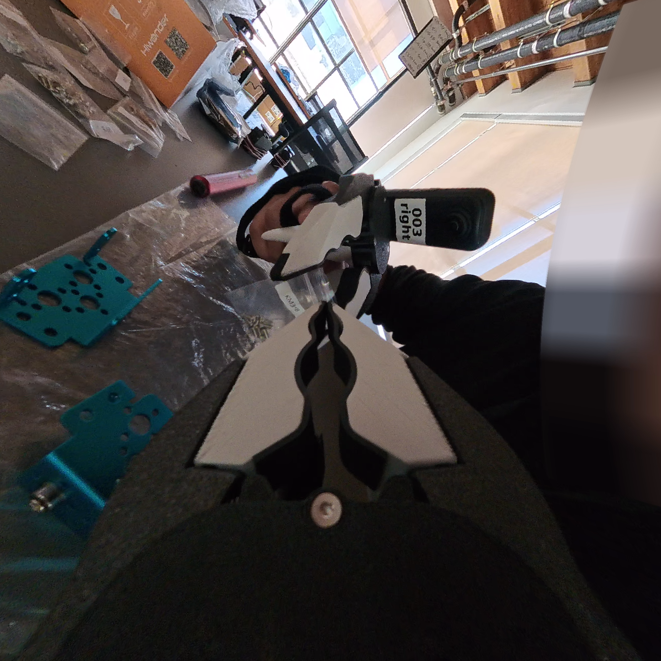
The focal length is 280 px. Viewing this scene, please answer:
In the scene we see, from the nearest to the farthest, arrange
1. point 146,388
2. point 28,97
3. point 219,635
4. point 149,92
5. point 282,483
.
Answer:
point 219,635 < point 282,483 < point 146,388 < point 28,97 < point 149,92

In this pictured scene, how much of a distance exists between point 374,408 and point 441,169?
4.720 meters

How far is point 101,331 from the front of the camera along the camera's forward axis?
0.123 metres

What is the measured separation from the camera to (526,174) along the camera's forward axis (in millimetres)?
2713

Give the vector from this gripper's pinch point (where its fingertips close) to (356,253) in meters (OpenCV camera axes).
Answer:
(0.021, -0.049, 0.076)

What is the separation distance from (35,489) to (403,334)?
449 mm

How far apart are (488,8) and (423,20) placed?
1.255m

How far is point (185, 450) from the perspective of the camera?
0.066 metres

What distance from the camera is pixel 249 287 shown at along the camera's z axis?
0.267 meters

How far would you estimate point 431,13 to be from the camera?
4.230 m

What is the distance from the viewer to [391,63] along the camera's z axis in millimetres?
4629

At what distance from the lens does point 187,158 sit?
0.295 meters

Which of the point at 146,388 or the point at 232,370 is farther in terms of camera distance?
the point at 146,388

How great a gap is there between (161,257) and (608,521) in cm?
37.8

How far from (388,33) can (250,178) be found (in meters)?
6.124

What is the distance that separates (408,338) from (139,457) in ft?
1.458

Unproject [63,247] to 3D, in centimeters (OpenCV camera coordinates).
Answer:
(-13.7, -4.3, 14.3)

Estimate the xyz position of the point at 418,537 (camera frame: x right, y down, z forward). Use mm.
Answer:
(15, 36, 48)

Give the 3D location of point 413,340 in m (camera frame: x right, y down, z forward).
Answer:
(0.136, 0.016, 0.453)

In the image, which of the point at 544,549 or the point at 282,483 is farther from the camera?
the point at 282,483

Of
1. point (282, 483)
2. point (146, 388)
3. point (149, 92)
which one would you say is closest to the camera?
point (282, 483)

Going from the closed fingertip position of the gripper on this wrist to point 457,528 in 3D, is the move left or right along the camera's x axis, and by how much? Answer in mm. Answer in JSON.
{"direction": "right", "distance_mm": 22}

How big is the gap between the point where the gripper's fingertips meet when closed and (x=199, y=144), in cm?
32.7

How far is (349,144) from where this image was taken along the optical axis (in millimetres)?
1971

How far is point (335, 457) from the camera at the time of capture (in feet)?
0.799

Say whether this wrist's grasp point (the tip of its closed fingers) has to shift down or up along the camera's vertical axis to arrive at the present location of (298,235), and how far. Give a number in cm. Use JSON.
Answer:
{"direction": "up", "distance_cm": 3.7}

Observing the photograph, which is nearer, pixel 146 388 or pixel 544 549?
pixel 544 549
